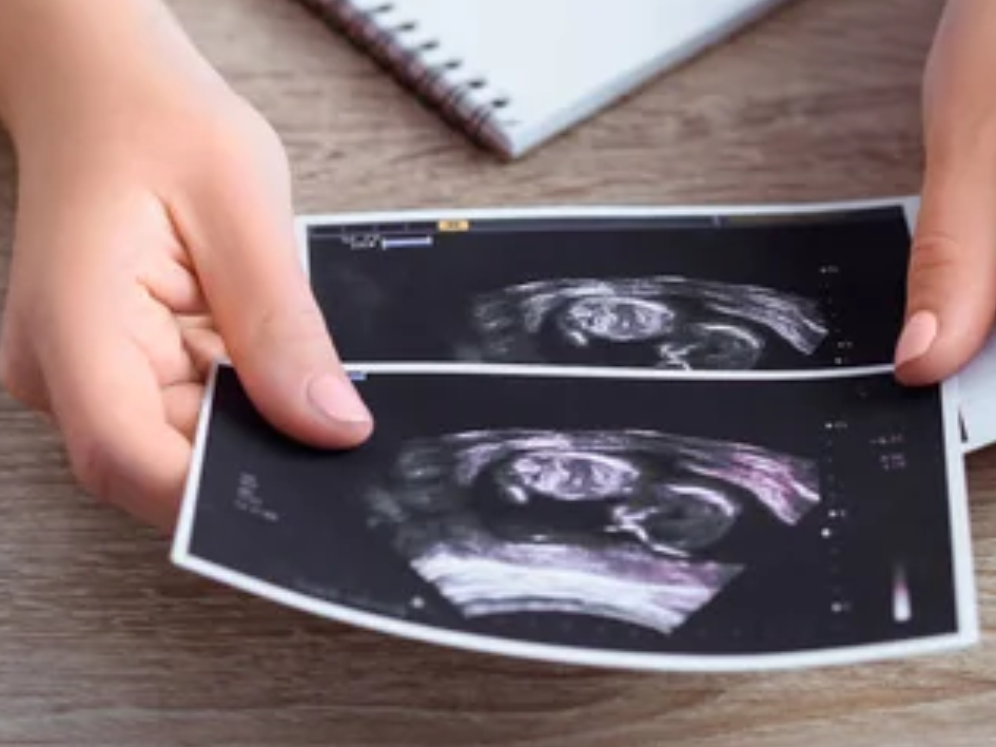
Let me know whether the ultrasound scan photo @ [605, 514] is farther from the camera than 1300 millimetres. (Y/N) N
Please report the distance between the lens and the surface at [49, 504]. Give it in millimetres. 669 millimetres.
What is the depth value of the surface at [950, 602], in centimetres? Close to 61.6 centimetres.
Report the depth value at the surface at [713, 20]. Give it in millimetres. The depth is 747 millimetres.
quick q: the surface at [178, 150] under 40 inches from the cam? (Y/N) Y
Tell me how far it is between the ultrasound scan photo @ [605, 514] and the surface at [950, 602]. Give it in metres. Looks like 0.069 metres.
